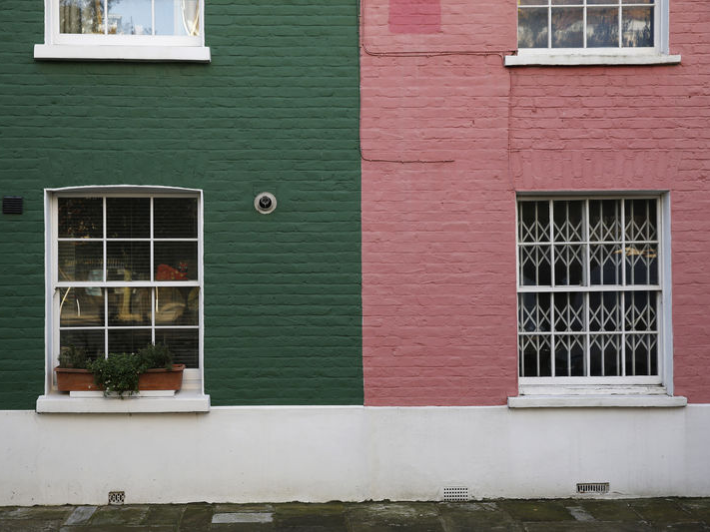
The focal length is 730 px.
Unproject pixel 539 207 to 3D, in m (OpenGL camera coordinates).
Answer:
(1.78, 0.57, -7.04)

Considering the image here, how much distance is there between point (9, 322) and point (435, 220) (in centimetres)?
404

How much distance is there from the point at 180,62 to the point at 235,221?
1549 mm

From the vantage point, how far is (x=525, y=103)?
6.83 metres

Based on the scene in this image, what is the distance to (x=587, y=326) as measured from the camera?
7.03m

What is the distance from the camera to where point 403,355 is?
6.81m

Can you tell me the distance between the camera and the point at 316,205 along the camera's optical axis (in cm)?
677

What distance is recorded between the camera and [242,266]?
22.1 ft

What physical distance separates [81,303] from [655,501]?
5698mm

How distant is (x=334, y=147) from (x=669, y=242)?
10.8 feet

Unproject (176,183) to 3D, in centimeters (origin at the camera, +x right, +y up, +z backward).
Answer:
(-164, 76, -667)

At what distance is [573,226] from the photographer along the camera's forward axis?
703cm

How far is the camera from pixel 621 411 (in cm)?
685

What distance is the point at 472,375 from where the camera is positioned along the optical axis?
683cm

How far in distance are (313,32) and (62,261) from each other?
321 cm

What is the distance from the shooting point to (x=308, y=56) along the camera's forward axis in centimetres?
678

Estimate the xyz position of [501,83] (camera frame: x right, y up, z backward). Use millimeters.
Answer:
(1373, 1710, -6819)

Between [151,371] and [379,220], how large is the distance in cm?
255
